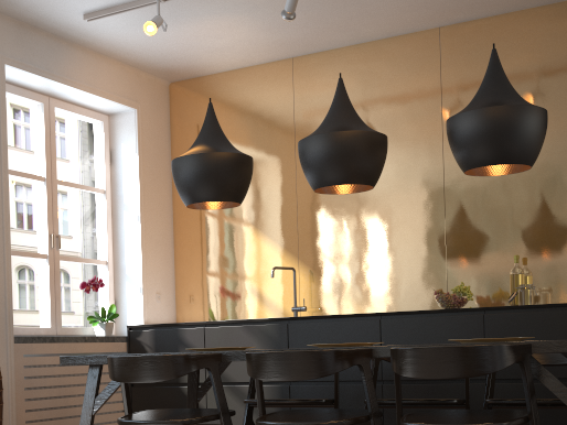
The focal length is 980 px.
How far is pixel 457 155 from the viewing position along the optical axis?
4.33 meters

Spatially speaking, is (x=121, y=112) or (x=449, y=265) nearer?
(x=449, y=265)

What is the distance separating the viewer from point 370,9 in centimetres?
645

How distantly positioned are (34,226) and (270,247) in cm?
4558

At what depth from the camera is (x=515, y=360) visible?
138 inches

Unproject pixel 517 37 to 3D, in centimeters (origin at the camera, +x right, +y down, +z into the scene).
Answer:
(147, -108, 664)

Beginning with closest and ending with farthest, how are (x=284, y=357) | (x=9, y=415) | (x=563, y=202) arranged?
(x=284, y=357) → (x=9, y=415) → (x=563, y=202)

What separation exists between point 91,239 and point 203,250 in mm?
46972

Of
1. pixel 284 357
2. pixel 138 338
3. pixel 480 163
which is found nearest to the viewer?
pixel 284 357

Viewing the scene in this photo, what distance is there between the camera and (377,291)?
6.85m

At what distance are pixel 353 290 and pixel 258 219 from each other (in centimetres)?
92

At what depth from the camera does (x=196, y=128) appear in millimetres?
7639

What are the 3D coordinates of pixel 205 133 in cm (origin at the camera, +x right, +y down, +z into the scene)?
(-39, -39, 493)

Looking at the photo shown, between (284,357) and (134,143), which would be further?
(134,143)

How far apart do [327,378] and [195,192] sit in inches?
75.5

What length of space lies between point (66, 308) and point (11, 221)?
17.9 feet

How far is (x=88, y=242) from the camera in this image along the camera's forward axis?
53232 millimetres

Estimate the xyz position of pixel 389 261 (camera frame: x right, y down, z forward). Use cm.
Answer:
(73, 34, 683)

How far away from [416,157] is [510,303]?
117 cm

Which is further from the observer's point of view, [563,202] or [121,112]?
[121,112]

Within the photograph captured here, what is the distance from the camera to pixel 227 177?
15.7 ft

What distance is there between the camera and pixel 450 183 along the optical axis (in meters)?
6.71

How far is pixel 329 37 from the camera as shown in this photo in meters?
6.95
